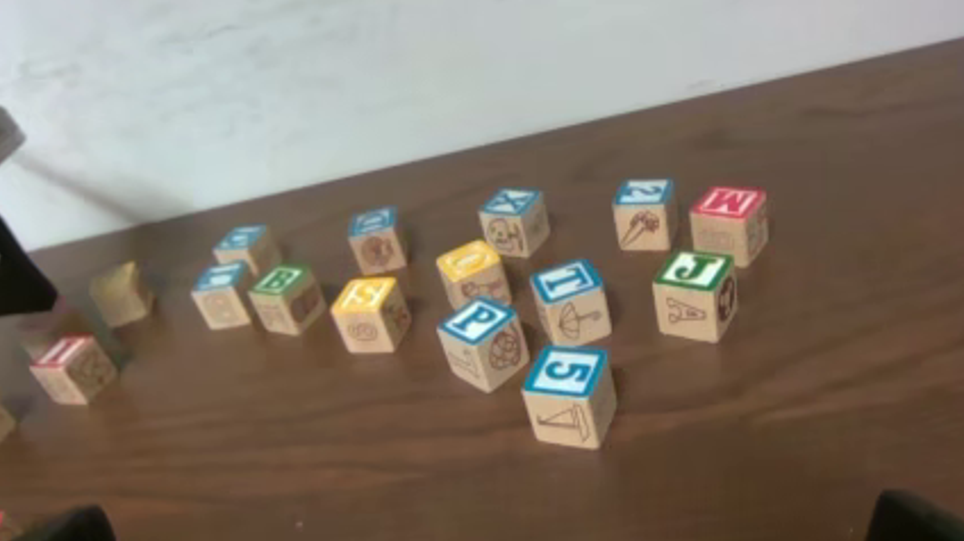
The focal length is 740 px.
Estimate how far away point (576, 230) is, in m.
0.463
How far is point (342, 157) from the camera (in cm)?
62.3
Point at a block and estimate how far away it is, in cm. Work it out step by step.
Position in the image: (728, 212)
Endpoints: (692, 227), (767, 227)
Apparent size = 767 - 692 = 75 px
True size: about 3.8 cm
Distance = focal length * true size / apparent size = 740 * 3.8 / 75 = 37.5 cm
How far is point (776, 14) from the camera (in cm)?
55.0
